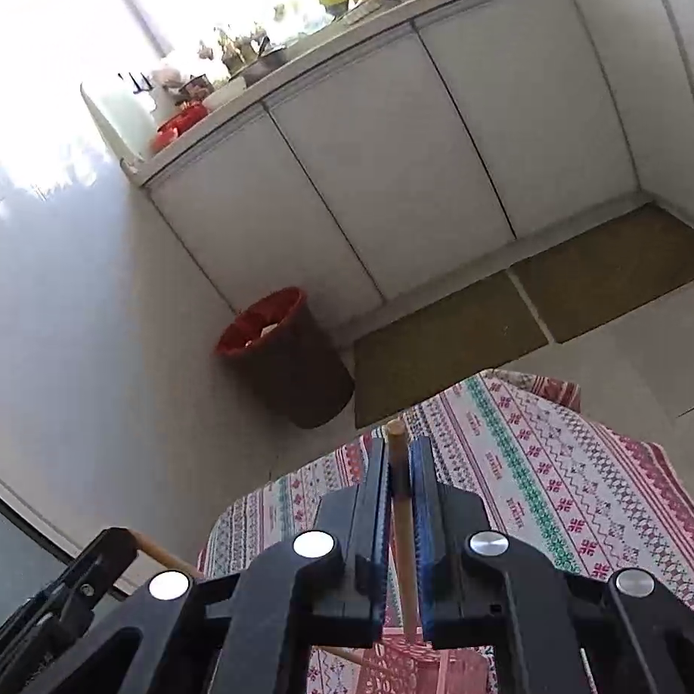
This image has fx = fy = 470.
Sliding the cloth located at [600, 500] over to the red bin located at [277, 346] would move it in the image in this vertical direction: up.
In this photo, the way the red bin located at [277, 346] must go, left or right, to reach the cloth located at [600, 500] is right.
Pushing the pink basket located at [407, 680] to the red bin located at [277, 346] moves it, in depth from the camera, farther
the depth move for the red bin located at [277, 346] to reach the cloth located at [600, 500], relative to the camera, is closer
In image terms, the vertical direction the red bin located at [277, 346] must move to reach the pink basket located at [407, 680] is down.
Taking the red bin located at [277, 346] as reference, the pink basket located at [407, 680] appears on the right side in the photo.
